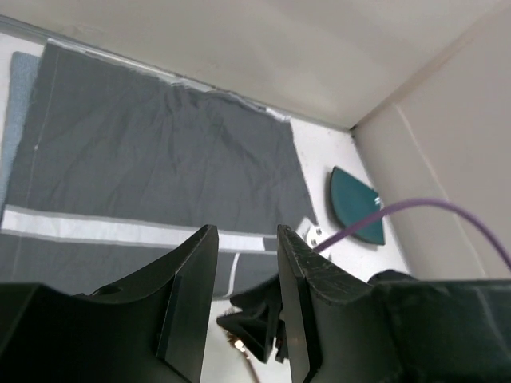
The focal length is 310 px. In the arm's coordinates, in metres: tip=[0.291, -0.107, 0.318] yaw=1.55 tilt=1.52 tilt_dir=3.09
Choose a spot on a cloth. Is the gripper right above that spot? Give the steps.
Cloth: pixel (132, 159)
Going straight down, the gripper lands at: (105, 340)
Gap right in the picture ≈ -0.030 m, ignoring height (the point only appears right of the landing spot because of the viewpoint)
Gap up in the picture ≈ 0.252 m
Picture right, in the arm's axes = (cos(yaw), sin(yaw)) = (cos(1.55), sin(1.55)) = (0.021, 1.000)
Picture up, in the arm's axes = (-sin(yaw), cos(yaw)) = (-1.000, 0.021)
Move = gap right · picture right + gap up · picture up = -0.030 · (0.021, 1.000) + 0.252 · (-1.000, 0.021) = (-0.253, -0.025) m
Goal = tip + move = (0.291, -0.107) + (-0.253, -0.025) = (0.038, -0.132) m
Length of the move = √((-0.253)² + (-0.025)²) = 0.254 m
Lined up (within 0.02 m)? 0.254 ≥ 0.02, so no
